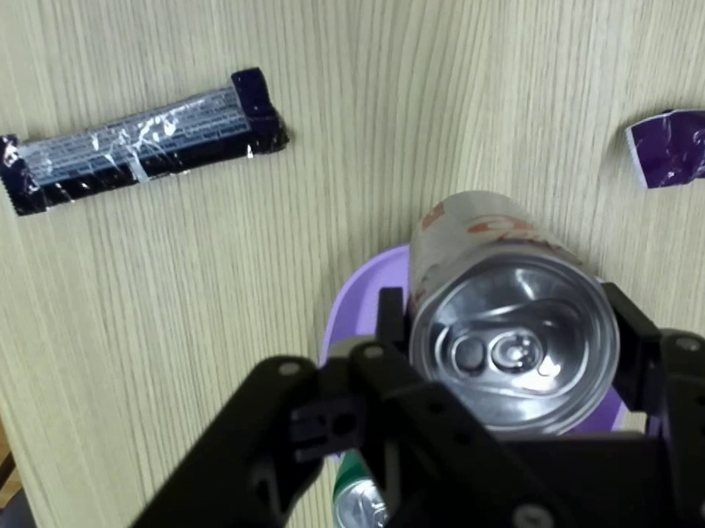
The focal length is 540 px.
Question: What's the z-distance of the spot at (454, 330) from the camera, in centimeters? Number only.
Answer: 14.0

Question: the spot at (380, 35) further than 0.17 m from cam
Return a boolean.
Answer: True

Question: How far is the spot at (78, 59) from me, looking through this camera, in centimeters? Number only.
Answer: 30.7

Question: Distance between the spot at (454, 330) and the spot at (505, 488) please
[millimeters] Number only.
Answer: 70

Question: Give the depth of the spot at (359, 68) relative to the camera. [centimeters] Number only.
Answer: 28.8

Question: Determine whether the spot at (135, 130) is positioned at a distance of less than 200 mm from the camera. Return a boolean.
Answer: False

